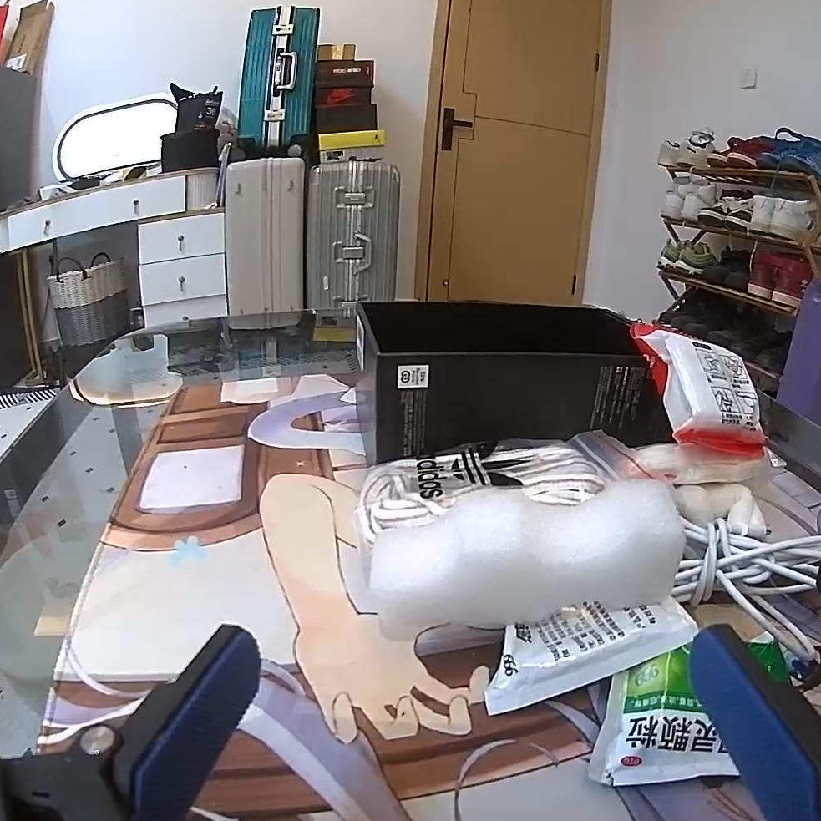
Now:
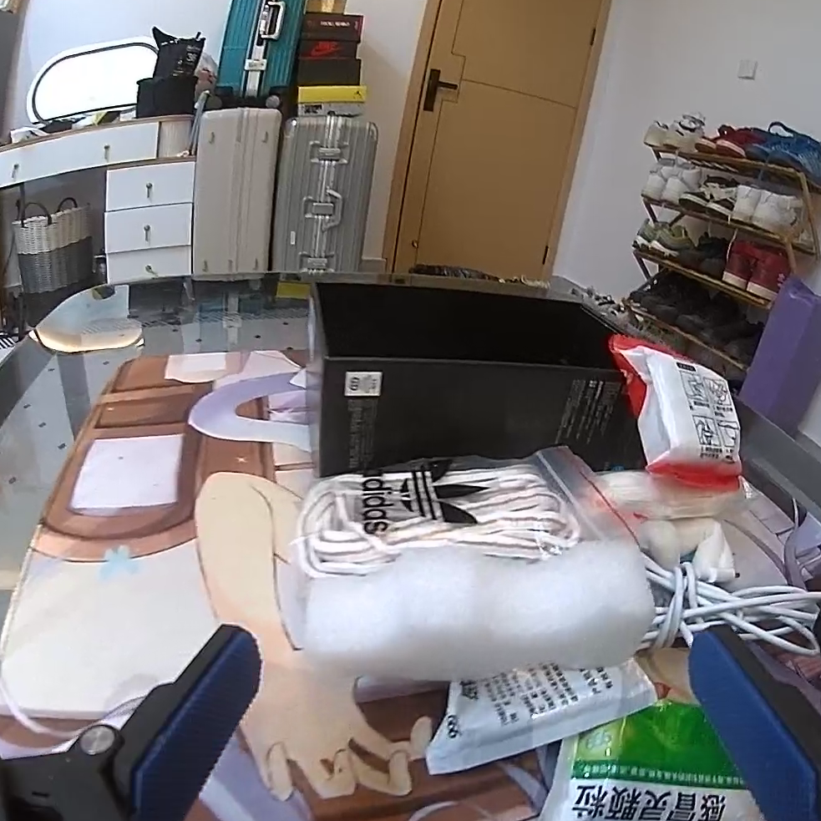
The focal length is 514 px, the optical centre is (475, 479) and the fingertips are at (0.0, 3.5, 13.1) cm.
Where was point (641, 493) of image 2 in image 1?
[670, 460]
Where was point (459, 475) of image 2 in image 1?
[504, 454]
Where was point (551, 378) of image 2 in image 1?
[581, 366]
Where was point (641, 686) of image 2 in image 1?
[684, 622]
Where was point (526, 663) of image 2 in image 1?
[574, 601]
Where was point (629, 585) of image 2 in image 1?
[661, 514]
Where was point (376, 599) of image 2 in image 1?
[434, 541]
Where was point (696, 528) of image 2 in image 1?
[726, 493]
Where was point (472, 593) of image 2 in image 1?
[519, 526]
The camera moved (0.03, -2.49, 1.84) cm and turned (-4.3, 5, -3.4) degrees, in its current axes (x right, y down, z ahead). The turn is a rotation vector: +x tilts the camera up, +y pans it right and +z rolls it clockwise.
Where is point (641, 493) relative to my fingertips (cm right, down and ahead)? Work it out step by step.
Same point in image 1: (670, 460)
Lens distortion: small
Without the rotation = (670, 460) rotated by (4.3, -5, 3.4) degrees = (623, 432)
Disparity in y = 432 - 493 = -61 px
Pixels from centre = 432 - 479 = -47 px
Depth = (focal length * move down - pixels from centre * move ahead) / disparity = (514 * (-2.49) - (-47) * 1.84) / (-61) = (-1279.86 - (-86.48)) / (-61) = -1193.38 / (-61) = 19.6 cm
Right of the camera ≈ 6.5 cm
Down from the camera ≈ 0.5 cm
From the fingertips = (right, down, depth) - fingertips = (6.5, 0.5, 19.6) - (0.0, 3.5, 13.1) = (6.5, -3.0, 6.5) cm
Between the fingers? no
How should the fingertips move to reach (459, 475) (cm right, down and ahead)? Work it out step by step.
Same point in image 1: (504, 454)
Lens distortion: small
Without the rotation = (504, 454) rotated by (4.3, -5, 3.4) degrees = (462, 416)
Disparity in y = 416 - 475 = -59 px
Pixels from centre = 416 - 479 = -63 px
Depth = (focal length * move down - pixels from centre * move ahead) / disparity = (514 * (-2.49) - (-63) * 1.84) / (-59) = (-1279.86 - (-115.92)) / (-59) = -1163.94 / (-59) = 19.7 cm
Right of the camera = (x - centre x) * depth / focal length = (459 - 475) * 19.7 / 514 = -0.6 cm
Down from the camera = (y - centre y) * depth / focal length = (475 - 479) * 19.7 / 514 = -0.2 cm
From the fingertips = (right, down, depth) - fingertips = (-0.6, -0.2, 19.7) - (0.0, 3.5, 13.1) = (-0.6, -3.7, 6.6) cm
Between the fingers? no
